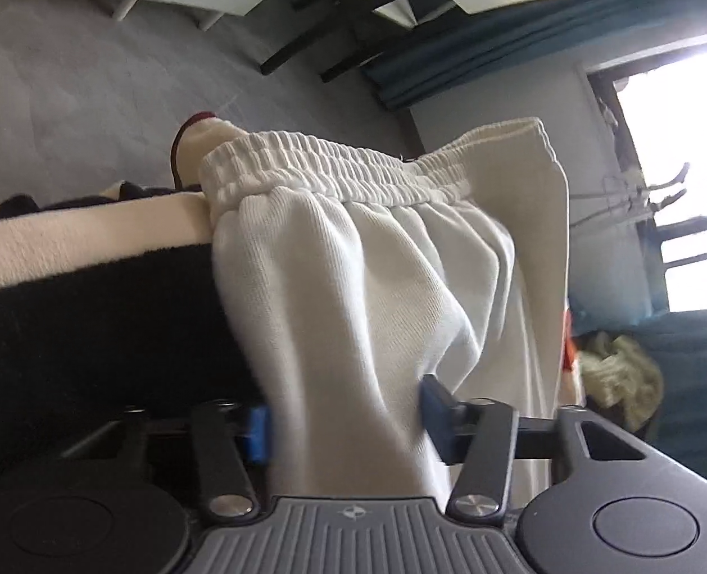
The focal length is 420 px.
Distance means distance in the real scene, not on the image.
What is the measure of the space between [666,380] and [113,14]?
2287 mm

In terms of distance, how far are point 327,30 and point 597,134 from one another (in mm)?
1119

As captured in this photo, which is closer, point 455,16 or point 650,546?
point 650,546

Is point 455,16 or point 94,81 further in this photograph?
point 455,16

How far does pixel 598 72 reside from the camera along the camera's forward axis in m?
1.33

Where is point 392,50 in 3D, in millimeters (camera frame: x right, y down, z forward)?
(162, -984, 1522)

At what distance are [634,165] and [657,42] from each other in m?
0.55

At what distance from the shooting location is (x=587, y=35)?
1.20 metres

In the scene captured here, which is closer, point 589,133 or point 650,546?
point 650,546

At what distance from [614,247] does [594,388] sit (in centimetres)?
59.7

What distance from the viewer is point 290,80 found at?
1251 mm

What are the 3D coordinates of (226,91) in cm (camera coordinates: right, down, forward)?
(-35.4, -54.0, 102.1)

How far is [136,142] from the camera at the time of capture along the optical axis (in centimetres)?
78.8

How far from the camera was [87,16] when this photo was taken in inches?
26.70

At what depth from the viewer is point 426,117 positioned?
5.598 feet

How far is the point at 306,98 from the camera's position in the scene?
130.5 centimetres

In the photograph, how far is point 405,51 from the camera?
1.50 metres
